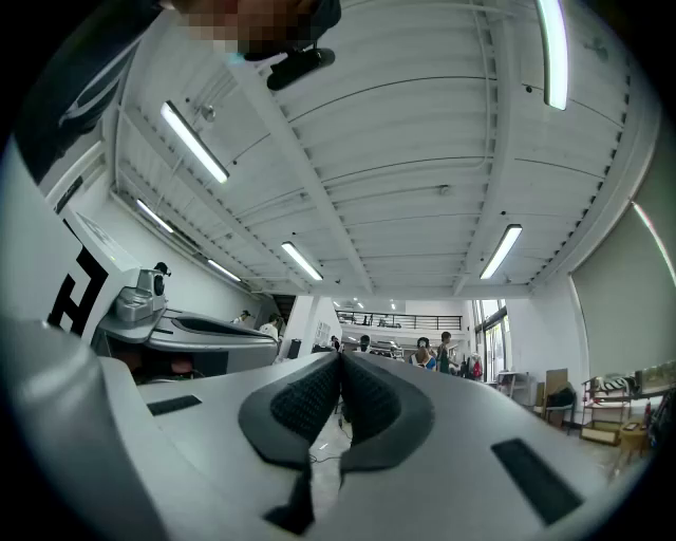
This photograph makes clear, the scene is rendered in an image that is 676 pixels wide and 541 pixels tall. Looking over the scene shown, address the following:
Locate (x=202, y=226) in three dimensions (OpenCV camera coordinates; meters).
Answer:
(-3.320, -1.045, 3.020)

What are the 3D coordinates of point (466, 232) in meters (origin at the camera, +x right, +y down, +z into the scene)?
(1.770, -0.535, 1.911)

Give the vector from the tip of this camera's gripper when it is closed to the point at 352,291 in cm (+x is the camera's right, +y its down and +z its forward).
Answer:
(27.6, 48.3, 401.1)

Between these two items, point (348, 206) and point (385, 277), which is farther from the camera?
point (385, 277)

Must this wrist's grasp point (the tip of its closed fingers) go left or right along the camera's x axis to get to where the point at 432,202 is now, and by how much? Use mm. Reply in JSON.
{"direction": "right", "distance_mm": 1086}

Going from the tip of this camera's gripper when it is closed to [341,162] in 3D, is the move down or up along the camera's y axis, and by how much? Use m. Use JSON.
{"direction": "up", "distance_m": 1.210}

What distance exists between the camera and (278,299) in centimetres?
505.9

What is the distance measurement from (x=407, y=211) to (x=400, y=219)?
0.483 ft

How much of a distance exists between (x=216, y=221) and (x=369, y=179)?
10.409 feet

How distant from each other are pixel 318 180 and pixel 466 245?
233.4cm

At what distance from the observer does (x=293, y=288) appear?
4.562m

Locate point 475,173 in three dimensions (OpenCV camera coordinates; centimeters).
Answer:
(139.4, -100.8, 122.0)

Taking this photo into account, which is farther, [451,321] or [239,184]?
[451,321]

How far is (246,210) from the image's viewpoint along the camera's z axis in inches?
94.78

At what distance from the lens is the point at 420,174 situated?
1439mm

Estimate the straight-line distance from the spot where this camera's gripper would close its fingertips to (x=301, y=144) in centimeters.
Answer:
193.2

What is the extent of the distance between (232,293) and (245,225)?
313.6 cm

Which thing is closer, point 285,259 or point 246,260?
point 285,259

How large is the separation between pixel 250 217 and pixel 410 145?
2624mm

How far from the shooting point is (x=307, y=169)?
1.548 m

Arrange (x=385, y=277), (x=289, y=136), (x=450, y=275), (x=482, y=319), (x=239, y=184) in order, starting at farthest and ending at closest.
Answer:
(x=482, y=319) → (x=385, y=277) → (x=450, y=275) → (x=239, y=184) → (x=289, y=136)

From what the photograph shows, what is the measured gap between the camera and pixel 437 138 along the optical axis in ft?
3.567

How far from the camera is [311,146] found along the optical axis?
4.618ft

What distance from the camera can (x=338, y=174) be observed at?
165.1cm

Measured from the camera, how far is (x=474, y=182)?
4.263ft

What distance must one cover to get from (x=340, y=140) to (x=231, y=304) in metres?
5.550

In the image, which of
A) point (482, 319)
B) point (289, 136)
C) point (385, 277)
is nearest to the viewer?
point (289, 136)
